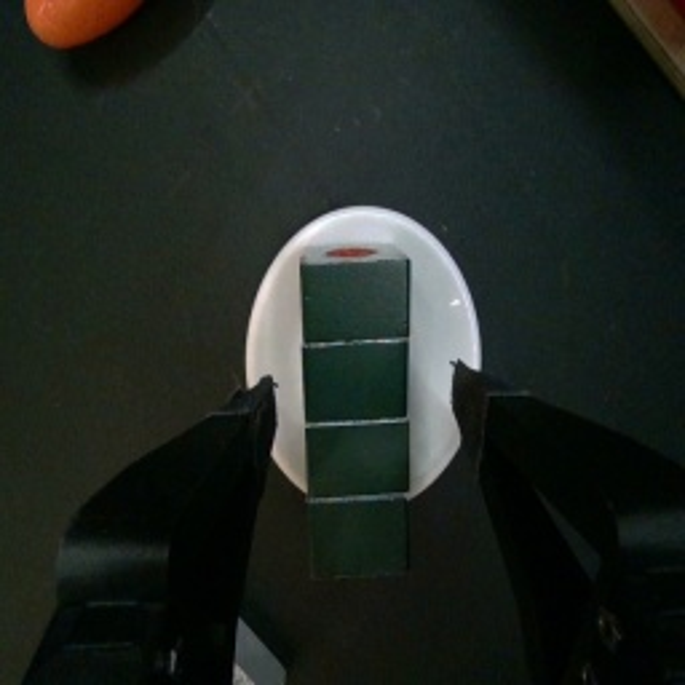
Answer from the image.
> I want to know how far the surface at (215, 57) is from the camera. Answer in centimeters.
15.5 centimeters
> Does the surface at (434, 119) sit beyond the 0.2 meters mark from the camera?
No
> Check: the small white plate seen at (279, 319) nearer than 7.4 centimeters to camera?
No
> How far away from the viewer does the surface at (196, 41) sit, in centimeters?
15.5 centimeters
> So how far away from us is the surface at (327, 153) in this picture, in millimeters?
157 millimeters
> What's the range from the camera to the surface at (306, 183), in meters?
0.158 meters
